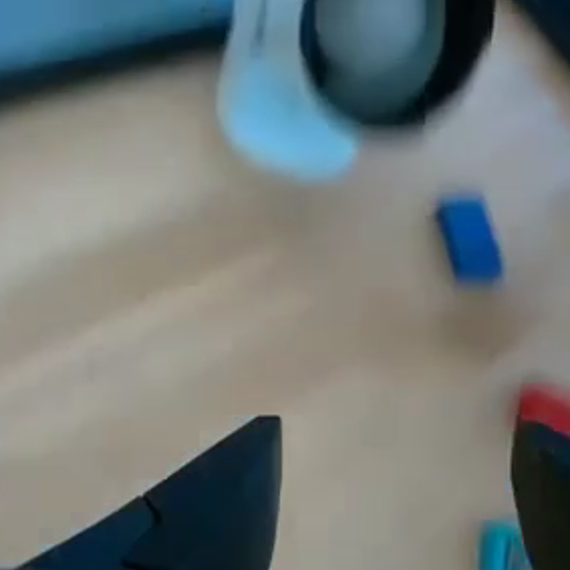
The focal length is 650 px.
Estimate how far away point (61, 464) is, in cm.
32.5
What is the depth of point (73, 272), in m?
0.366
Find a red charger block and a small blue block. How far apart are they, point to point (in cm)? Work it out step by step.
Red charger block: pixel (550, 407), depth ≈ 43.1 cm
Small blue block: pixel (460, 214), depth ≈ 46.8 cm
Gap in the image plane ≈ 14.5 cm
Depth gap = 46.8 - 43.1 = 3.7 cm
Distance = √(gap in the image plane² + depth gap²) = √(14.5² + 3.7²) = 15.0 cm
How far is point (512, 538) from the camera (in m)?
0.385
